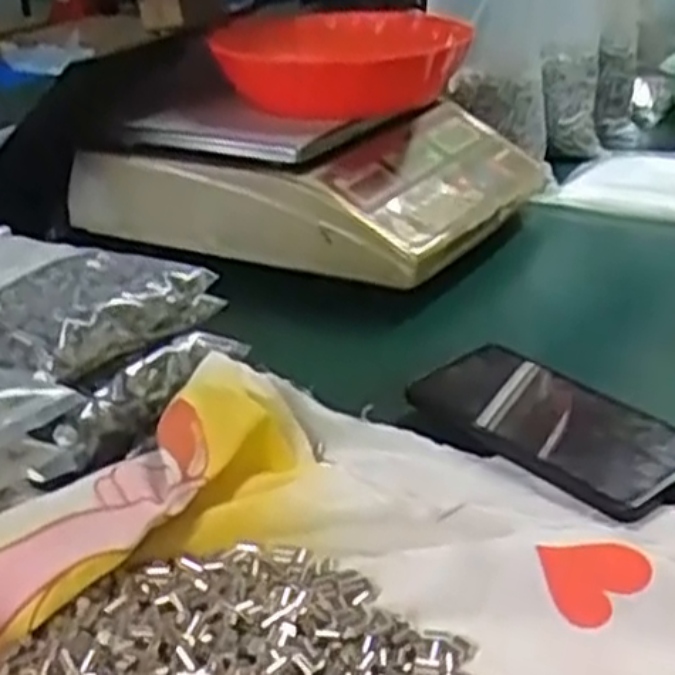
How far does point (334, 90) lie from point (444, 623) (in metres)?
0.50

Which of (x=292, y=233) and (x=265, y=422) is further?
(x=292, y=233)

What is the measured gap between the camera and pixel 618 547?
17.26 inches

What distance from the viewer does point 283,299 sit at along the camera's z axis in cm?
78.9

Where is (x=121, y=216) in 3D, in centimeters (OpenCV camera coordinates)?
(-17.4, -9.7, 84.9)

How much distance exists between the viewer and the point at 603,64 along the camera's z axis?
3.511 ft

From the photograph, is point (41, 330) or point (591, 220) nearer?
point (41, 330)

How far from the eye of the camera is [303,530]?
49.5 cm

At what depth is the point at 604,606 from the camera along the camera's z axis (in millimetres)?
427

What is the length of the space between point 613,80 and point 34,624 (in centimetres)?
88.6

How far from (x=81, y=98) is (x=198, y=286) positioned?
0.34 meters

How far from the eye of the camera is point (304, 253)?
77.2 cm

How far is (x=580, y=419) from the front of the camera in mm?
554

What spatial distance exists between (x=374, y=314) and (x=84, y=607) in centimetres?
37.2

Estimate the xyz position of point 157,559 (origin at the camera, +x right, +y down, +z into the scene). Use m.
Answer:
(-0.084, 0.103, 0.477)

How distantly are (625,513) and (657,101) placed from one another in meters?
0.78

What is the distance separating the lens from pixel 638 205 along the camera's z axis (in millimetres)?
914

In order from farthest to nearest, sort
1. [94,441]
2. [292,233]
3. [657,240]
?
[657,240] > [292,233] > [94,441]

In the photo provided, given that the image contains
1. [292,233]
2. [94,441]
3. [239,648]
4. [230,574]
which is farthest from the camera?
[292,233]

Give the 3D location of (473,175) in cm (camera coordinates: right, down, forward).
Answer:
(11.1, -13.1, 85.5)

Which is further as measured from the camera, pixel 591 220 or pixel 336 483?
pixel 591 220

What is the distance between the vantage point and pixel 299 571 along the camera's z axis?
464mm

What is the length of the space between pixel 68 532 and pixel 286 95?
1.570 feet
